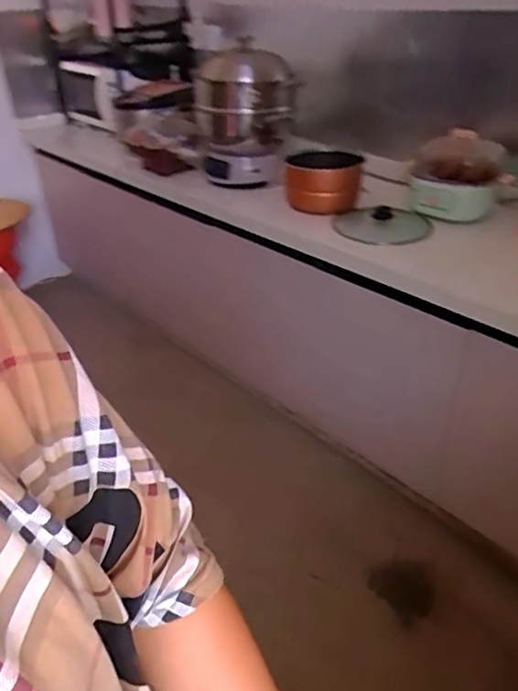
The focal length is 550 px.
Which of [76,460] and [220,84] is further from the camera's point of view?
[220,84]

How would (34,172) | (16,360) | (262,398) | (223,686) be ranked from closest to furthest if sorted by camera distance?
(16,360), (223,686), (262,398), (34,172)

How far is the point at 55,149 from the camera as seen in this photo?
2.32m

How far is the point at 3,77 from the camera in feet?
7.62

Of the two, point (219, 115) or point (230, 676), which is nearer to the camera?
point (230, 676)

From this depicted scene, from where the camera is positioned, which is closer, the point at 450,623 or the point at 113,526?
the point at 113,526

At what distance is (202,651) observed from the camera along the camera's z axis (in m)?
0.36

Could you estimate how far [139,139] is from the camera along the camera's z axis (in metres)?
1.75

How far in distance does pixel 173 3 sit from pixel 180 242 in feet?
3.14

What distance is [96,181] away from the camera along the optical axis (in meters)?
2.17

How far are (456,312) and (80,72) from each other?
1844 millimetres

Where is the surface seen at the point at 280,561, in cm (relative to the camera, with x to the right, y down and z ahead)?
(6.0, 59.7, 152.3)

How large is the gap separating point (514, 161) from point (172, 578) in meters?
1.84

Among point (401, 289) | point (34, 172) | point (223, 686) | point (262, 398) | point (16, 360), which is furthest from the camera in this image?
point (34, 172)

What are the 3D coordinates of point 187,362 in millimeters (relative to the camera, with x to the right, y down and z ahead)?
(-288, 68, 2203)

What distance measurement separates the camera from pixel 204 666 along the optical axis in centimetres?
36.0

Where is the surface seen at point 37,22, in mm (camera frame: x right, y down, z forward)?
(-903, -1318, 2245)

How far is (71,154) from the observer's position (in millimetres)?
2274

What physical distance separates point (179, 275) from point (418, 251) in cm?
101.5

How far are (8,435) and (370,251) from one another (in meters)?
1.23

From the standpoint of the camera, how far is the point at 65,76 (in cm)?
226.1

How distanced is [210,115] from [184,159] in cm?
15.8

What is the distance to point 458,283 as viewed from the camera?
3.964 ft
